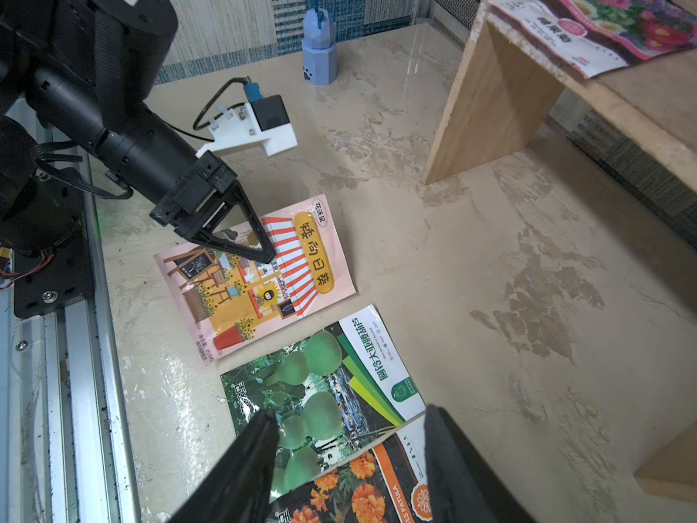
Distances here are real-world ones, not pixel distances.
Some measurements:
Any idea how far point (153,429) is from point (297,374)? 13.9 cm.
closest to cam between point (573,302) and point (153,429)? Point (153,429).
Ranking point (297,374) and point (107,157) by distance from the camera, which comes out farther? Point (297,374).
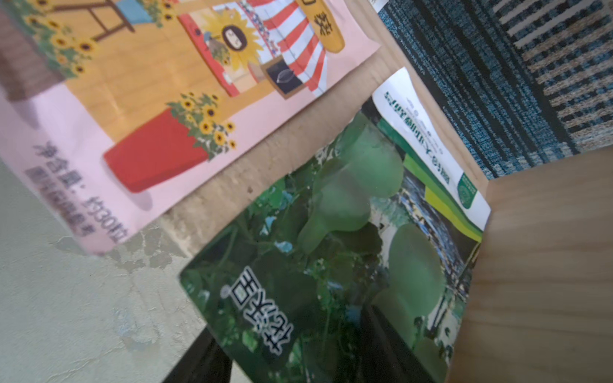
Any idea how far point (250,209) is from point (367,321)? 5.6 cm.
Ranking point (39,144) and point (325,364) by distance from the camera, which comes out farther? Point (325,364).
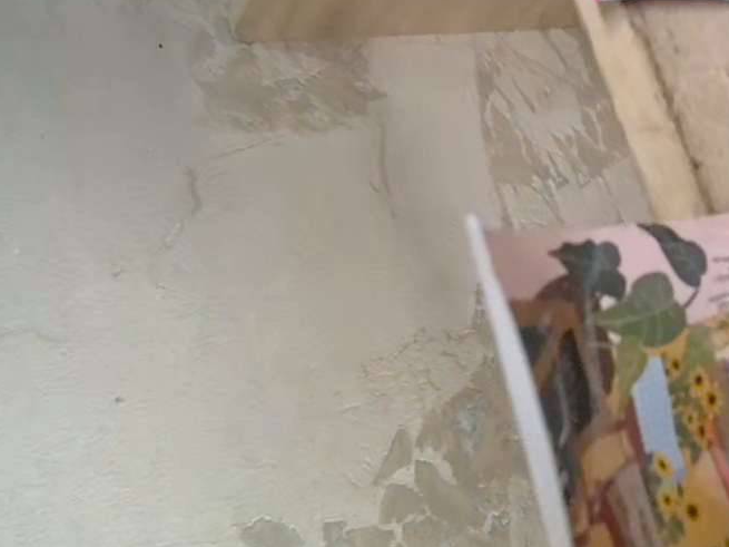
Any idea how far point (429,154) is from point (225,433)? 15.0 cm.
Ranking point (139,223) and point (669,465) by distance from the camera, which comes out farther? Point (139,223).
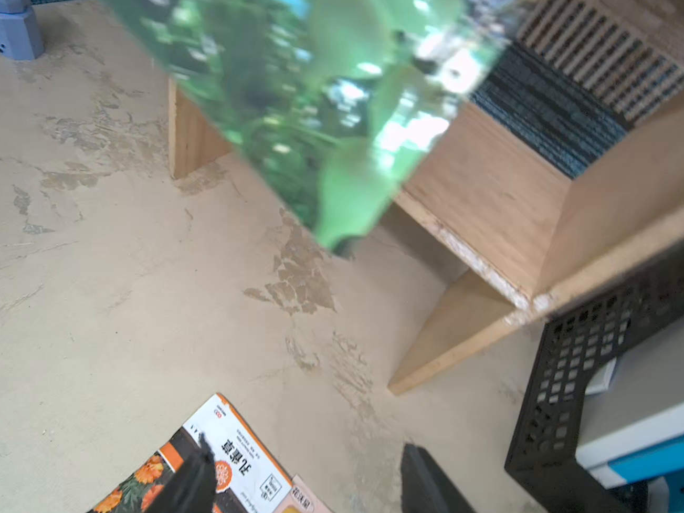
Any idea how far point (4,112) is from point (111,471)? 43.4 cm.
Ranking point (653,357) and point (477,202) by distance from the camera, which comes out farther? Point (653,357).
